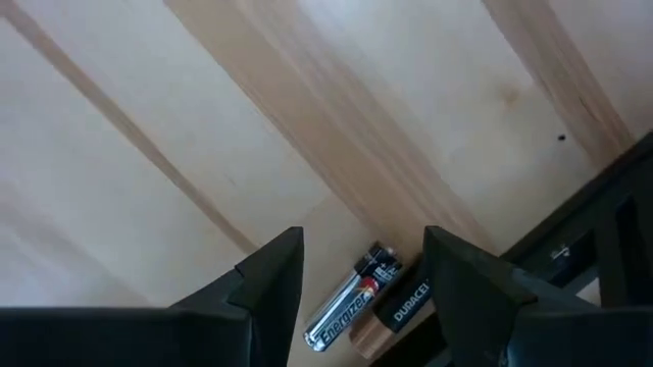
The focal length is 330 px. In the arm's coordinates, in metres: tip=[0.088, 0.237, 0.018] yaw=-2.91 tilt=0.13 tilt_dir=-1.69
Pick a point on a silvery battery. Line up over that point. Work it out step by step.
Silvery battery: pixel (378, 268)
Where the gripper would land: (353, 214)
Offset right in the image ≈ 0.010 m
Offset up in the image ≈ -0.022 m
Image right, in the arm's axes = (cos(yaw), sin(yaw)) = (cos(-2.91), sin(-2.91)) = (-0.973, -0.230)
Image up, in the arm's axes = (-sin(yaw), cos(yaw)) = (0.230, -0.973)
Move = offset right * image right + offset up * image up = 0.010 * (-0.973, -0.230) + (-0.022) * (0.230, -0.973) = (-0.015, 0.019) m
New position = tip + move = (0.088, 0.237) + (-0.015, 0.019) = (0.073, 0.256) m
Distance to move = sqrt((-0.015)^2 + 0.019^2) = 0.024 m
Lined up to begin with (within 0.02 m)? 0.024 >= 0.02, so no
